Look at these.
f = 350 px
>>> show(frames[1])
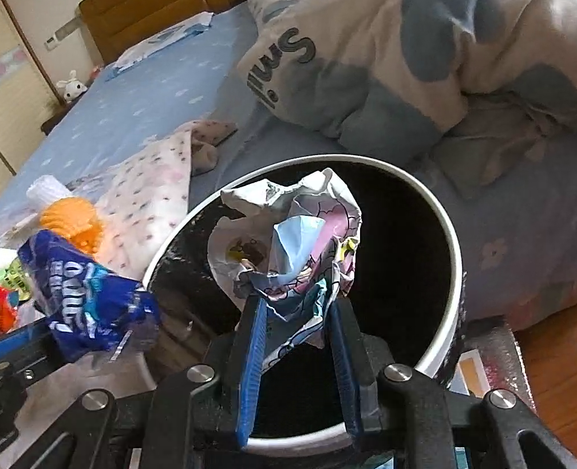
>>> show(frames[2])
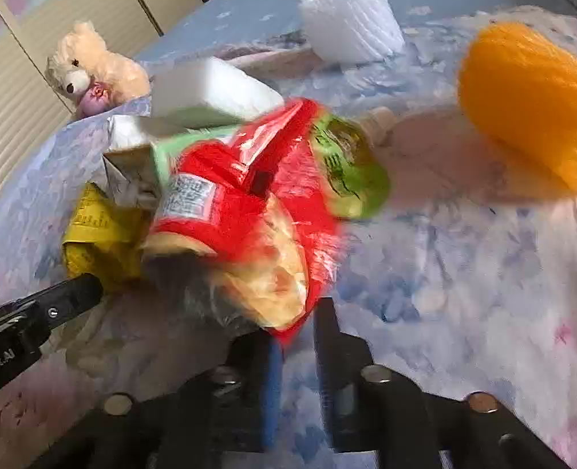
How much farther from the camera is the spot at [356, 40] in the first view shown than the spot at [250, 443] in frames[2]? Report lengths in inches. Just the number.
10.1
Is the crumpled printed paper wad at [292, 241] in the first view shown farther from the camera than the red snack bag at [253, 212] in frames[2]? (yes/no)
Yes
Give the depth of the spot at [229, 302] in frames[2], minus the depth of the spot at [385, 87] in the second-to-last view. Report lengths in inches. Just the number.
-8.9
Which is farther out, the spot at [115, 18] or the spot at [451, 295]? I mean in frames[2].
spot at [115, 18]
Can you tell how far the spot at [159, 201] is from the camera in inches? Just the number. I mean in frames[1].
13.9
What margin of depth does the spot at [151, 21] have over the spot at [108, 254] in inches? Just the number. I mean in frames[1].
60.3
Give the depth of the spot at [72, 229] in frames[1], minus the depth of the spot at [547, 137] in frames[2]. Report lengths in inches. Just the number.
6.9
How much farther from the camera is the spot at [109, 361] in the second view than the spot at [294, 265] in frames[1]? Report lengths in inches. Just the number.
1.7
